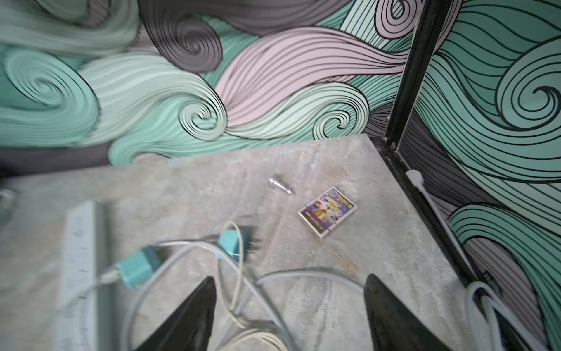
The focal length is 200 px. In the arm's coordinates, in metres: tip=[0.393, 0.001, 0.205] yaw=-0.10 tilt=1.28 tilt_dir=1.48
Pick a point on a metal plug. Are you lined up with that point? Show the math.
Metal plug: pixel (281, 185)
Where the gripper would land if lowered vertically: below the image
Offset right in the image ≈ -0.018 m
Offset up in the image ≈ 0.246 m
Image right, in the arm's axes = (cos(yaw), sin(yaw)) = (cos(-0.10), sin(-0.10)) = (0.995, -0.100)
Image up, in the arm's axes = (-sin(yaw), cos(yaw)) = (0.100, 0.995)
Move = offset right * image right + offset up * image up = -0.018 * (0.995, -0.100) + 0.246 * (0.100, 0.995) = (0.007, 0.247) m
Target = tip + move = (0.393, 0.001) + (0.007, 0.247) = (0.400, 0.248) m
Distance to move = sqrt(0.007^2 + 0.247^2) = 0.247 m
Lined up (within 0.02 m)? 0.247 >= 0.02, so no
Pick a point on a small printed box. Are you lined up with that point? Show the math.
Small printed box: pixel (327, 211)
Where the gripper would land if lowered vertically: below the image
Offset right in the image ≈ 0.066 m
Offset up in the image ≈ 0.182 m
Image right, in the arm's axes = (cos(yaw), sin(yaw)) = (cos(-0.10), sin(-0.10)) = (0.995, -0.100)
Image up, in the arm's axes = (-sin(yaw), cos(yaw)) = (0.100, 0.995)
Move = offset right * image right + offset up * image up = 0.066 * (0.995, -0.100) + 0.182 * (0.100, 0.995) = (0.084, 0.174) m
Target = tip + move = (0.393, 0.001) + (0.084, 0.174) = (0.477, 0.175) m
Distance to move = sqrt(0.084^2 + 0.174^2) = 0.193 m
Lined up (within 0.02 m)? 0.193 >= 0.02, so no
